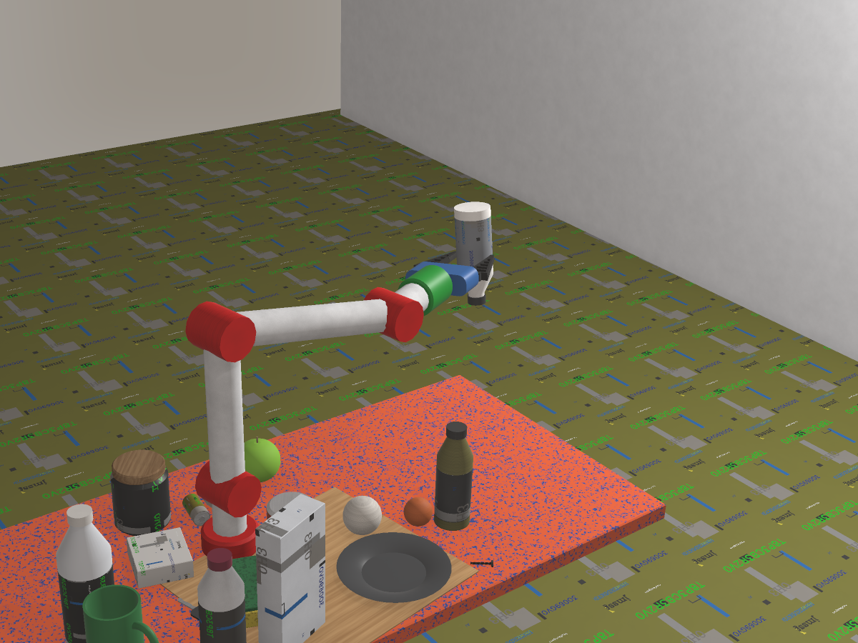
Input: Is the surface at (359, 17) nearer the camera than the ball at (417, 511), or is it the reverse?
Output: ball at (417, 511)
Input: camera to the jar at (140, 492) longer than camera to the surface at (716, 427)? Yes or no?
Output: No.
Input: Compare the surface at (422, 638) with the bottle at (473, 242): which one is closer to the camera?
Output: bottle at (473, 242)
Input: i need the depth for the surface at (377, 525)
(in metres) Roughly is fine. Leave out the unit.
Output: 1.8
